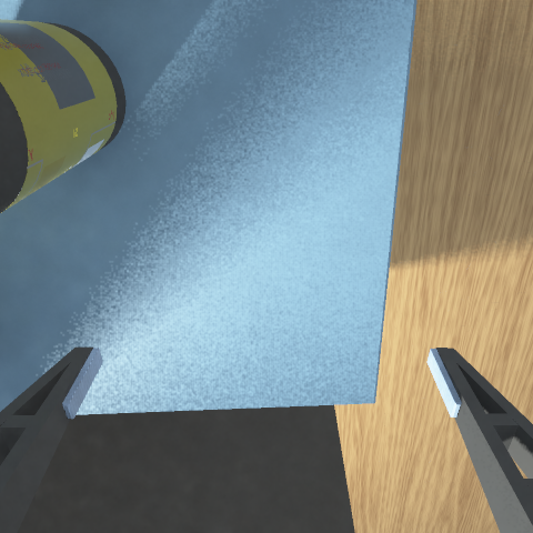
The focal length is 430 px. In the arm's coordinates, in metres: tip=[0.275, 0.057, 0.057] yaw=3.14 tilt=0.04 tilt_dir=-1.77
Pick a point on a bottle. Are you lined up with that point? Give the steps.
Bottle: at (14, 113)
Where the gripper would land: (271, 187)
Error right in the image: about -0.078 m
Error up in the image: about 0.055 m
Image right, in the arm's axes = (cos(yaw), sin(yaw)) = (cos(3.14), sin(3.14)) = (-1.000, 0.002)
Image up, in the arm's axes = (-sin(yaw), cos(yaw)) = (-0.002, -1.000)
Move = error right * image right + error up * image up = -0.078 * (-1.000, 0.002) + 0.055 * (-0.002, -1.000) = (0.078, -0.055) m
Target = tip + move = (0.275, 0.057) + (0.078, -0.055) = (0.353, 0.002) m
Length of the move = sqrt(0.078^2 + (-0.055)^2) = 0.095 m
Lined up (within 0.02 m)? 0.095 >= 0.02, so no
